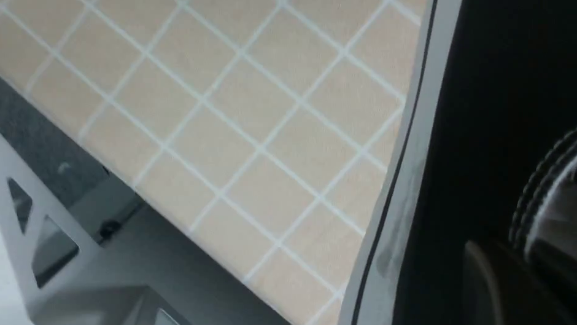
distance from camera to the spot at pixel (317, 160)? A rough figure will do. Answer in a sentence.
Seen from the camera, the spot at pixel (317, 160) lies at a depth of 34 cm.

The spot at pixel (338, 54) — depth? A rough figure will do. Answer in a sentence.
From where the picture was taken, the spot at pixel (338, 54) is about 33 cm away.

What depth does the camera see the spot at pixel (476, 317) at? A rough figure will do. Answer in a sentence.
The camera sees the spot at pixel (476, 317) at a depth of 9 cm.

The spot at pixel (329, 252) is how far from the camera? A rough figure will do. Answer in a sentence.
The distance from the camera to the spot at pixel (329, 252) comes out to 35 cm.

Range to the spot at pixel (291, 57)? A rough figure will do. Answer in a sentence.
From the viewpoint of this photo, the spot at pixel (291, 57) is 34 cm away.

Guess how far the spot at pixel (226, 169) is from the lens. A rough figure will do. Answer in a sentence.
The spot at pixel (226, 169) lies at roughly 36 cm from the camera.

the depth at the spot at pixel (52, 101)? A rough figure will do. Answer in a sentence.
The scene depth at the spot at pixel (52, 101) is 37 cm.

